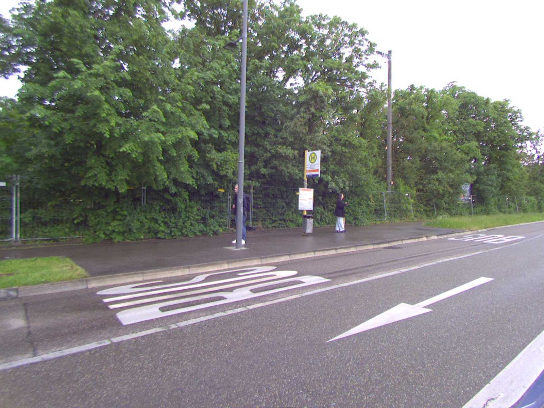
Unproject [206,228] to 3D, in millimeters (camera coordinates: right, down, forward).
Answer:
(-2554, 920, 13304)

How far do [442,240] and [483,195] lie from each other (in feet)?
75.2

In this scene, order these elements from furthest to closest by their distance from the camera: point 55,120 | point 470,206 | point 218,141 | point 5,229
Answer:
point 470,206
point 218,141
point 5,229
point 55,120

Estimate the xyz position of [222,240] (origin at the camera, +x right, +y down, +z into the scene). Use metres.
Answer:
(-1.66, 1.20, 11.52)

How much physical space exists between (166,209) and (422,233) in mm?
11006

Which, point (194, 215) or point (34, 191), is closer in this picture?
point (34, 191)

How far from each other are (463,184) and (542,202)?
80.4ft

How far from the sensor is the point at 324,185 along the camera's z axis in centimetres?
1828

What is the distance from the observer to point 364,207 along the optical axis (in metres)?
19.8

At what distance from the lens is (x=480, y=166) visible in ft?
103

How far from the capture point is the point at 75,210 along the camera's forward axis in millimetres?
10754

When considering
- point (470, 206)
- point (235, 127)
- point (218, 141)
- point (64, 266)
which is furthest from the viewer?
point (470, 206)

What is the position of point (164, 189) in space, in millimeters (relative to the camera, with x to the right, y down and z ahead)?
(-4067, -521, 12948)

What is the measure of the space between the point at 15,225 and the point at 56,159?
279cm

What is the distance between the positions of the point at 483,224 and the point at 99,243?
19403 millimetres

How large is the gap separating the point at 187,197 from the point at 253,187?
3.65 meters

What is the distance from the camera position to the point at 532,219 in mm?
24824

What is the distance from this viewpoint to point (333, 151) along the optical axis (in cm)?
1782

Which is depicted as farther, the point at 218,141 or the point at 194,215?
the point at 218,141

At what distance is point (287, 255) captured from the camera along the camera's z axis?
30.9ft

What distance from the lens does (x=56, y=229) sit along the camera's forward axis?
1079 cm

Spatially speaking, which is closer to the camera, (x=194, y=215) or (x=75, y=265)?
(x=75, y=265)

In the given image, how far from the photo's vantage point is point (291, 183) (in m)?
16.5
